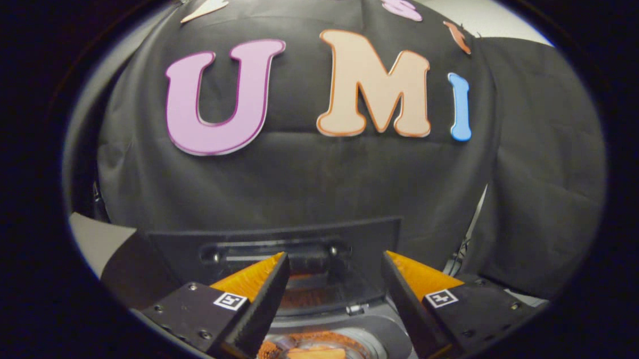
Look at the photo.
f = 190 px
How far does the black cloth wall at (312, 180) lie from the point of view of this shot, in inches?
It's roughly 16.5 inches from the lens.
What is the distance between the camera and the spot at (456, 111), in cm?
It's roughly 45.8 centimetres from the lens.
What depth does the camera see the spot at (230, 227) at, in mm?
Its depth is about 410 millimetres.
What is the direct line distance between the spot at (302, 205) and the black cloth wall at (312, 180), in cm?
7.2 centimetres or so.
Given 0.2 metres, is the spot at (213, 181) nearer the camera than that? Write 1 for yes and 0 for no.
0
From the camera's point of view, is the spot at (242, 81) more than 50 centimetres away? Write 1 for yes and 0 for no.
0
